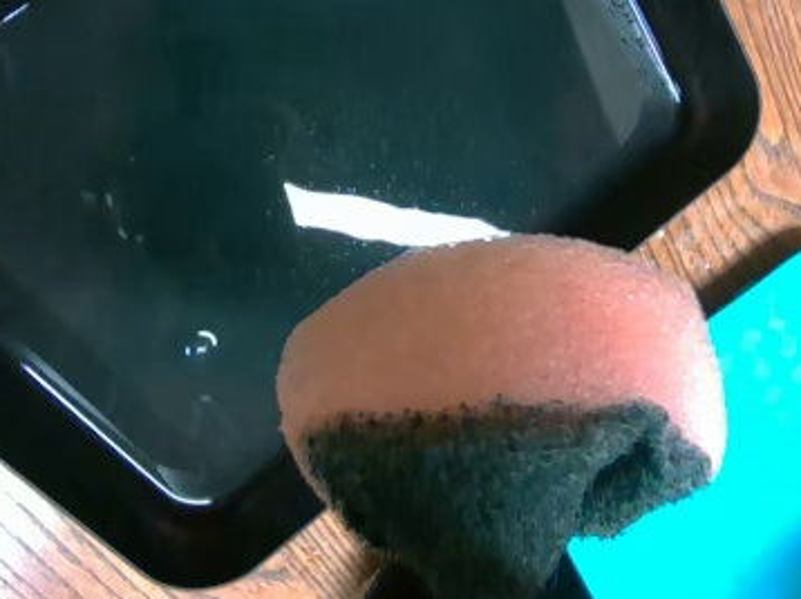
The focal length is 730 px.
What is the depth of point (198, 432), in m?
0.264
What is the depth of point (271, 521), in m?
0.255
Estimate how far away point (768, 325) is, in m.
0.348
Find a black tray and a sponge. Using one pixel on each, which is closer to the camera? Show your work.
Black tray: pixel (74, 153), depth ≈ 22.8 cm
Sponge: pixel (502, 390), depth ≈ 6.8 cm
Depths: 6.8 < 22.8
Closer to the camera: sponge
